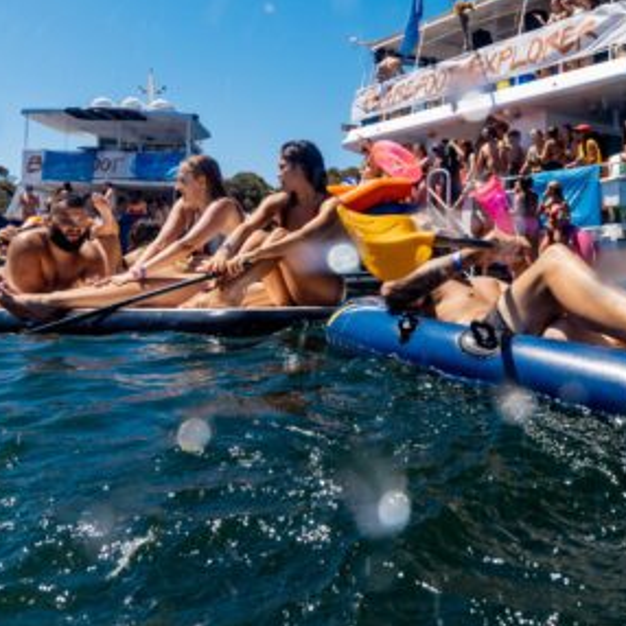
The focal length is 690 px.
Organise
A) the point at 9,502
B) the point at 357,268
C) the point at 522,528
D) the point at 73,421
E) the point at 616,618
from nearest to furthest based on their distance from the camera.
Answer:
the point at 616,618 < the point at 522,528 < the point at 9,502 < the point at 73,421 < the point at 357,268

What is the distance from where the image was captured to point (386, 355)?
489cm

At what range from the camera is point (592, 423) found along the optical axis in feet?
10.6

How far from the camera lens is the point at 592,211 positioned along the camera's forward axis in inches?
404

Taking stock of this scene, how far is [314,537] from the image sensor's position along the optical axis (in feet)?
6.93

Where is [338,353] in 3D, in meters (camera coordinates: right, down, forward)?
(0.23, 0.28, 5.37)

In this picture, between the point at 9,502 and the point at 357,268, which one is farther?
the point at 357,268

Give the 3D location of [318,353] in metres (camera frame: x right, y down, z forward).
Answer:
(0.09, 0.29, 5.45)

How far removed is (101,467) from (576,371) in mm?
2131

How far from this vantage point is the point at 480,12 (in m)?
16.8

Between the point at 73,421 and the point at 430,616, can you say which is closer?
the point at 430,616

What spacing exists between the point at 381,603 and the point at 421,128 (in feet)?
49.6

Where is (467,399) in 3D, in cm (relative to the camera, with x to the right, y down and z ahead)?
(88, 47, 381)

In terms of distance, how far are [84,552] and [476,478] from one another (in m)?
1.28

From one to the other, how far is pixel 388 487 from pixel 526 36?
13288 mm

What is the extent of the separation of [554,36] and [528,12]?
3673 millimetres

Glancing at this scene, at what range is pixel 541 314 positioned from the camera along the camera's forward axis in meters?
3.97

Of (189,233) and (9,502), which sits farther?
(189,233)

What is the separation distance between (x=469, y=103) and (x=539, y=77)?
175 centimetres

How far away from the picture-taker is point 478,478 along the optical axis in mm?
2529

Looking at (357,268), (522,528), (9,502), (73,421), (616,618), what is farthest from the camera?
(357,268)

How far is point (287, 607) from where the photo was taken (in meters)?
1.75

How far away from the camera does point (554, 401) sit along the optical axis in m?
3.53
